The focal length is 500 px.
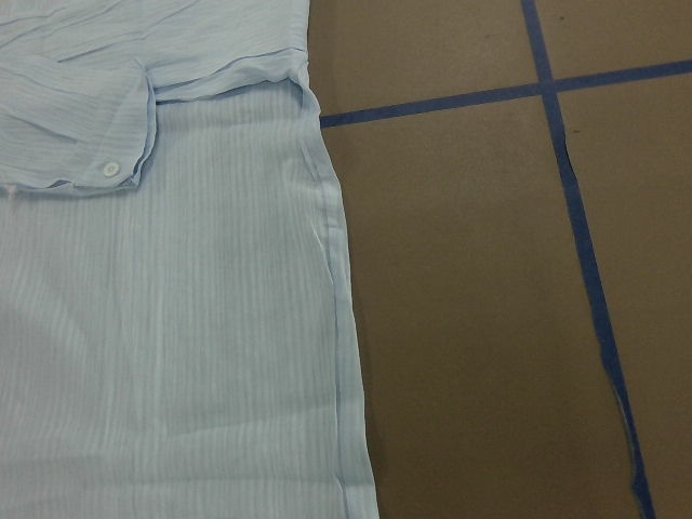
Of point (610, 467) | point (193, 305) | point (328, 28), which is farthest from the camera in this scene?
point (328, 28)

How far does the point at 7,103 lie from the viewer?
16.38 inches

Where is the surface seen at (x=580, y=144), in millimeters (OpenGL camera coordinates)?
(154, 75, -331)

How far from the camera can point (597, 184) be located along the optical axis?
1.053ft

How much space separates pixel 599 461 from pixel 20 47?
54.8 cm

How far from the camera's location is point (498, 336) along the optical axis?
0.301m

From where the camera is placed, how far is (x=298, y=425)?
0.301 metres

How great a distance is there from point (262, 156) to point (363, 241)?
0.102 meters

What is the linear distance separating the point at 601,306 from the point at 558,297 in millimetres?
25

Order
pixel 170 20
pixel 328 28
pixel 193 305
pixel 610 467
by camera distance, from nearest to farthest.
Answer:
pixel 610 467
pixel 193 305
pixel 328 28
pixel 170 20

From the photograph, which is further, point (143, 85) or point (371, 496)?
point (143, 85)

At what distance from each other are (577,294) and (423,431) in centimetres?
12.4

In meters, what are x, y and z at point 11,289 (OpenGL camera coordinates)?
(-0.244, -0.023, -0.362)

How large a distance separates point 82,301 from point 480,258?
10.83 inches

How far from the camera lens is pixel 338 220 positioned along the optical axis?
0.341m

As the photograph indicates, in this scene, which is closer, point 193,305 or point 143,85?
point 193,305

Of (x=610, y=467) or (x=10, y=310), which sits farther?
(x=10, y=310)

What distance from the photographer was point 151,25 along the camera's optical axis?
0.427 metres

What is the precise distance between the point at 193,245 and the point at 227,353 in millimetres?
82

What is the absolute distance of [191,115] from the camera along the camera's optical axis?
1.278 ft

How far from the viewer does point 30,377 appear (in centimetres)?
33.9

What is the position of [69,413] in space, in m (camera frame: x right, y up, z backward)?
(-0.182, -0.102, -0.327)

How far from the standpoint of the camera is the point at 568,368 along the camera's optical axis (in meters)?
0.290
